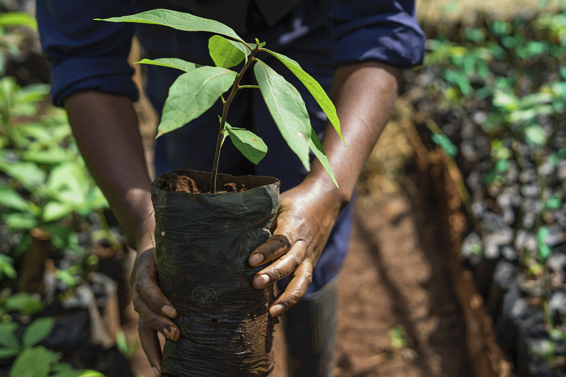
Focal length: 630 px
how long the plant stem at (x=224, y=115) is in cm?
around 21.8cm
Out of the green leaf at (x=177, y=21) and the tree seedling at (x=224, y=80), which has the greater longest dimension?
the tree seedling
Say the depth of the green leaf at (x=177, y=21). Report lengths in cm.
around 78.4cm
